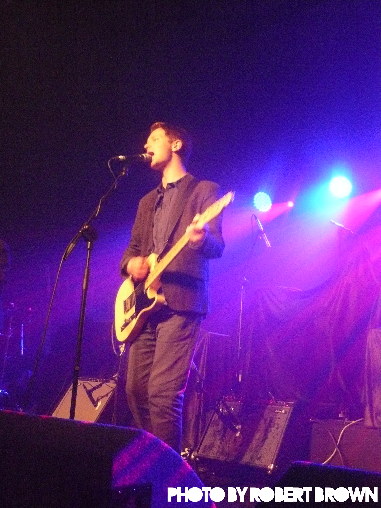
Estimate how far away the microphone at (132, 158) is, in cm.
289.5
